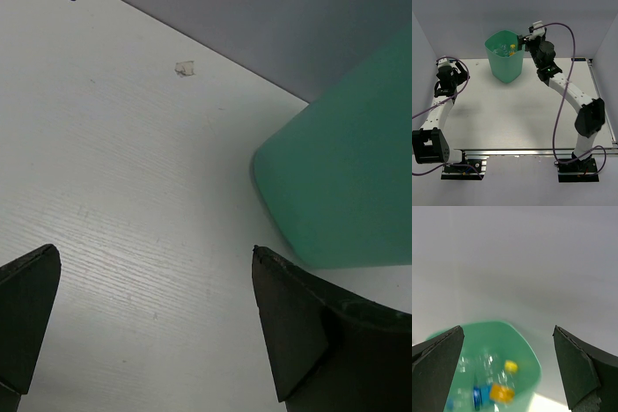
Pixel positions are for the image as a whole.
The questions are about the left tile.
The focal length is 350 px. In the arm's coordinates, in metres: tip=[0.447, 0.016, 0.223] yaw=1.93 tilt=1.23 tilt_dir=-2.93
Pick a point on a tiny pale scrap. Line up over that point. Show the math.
Tiny pale scrap: at (185, 68)
Spot straight below the gripper: (83, 293)
Gap right in the picture ≈ 0.103 m
Gap up in the picture ≈ 0.282 m
Picture right, in the arm's axes = (cos(yaw), sin(yaw)) = (cos(1.93), sin(1.93)) = (-0.352, 0.936)
Picture up, in the arm's axes = (-sin(yaw), cos(yaw)) = (-0.936, -0.352)
Move = gap right · picture right + gap up · picture up = 0.103 · (-0.352, 0.936) + 0.282 · (-0.936, -0.352) = (-0.300, -0.003) m
Goal = tip + move = (0.447, 0.016) + (-0.300, -0.003) = (0.147, 0.013) m
Distance to move = √((-0.300)² + (-0.003)²) = 0.300 m
Lined up already (within 0.02 m)? 0.300 ≥ 0.02, so no
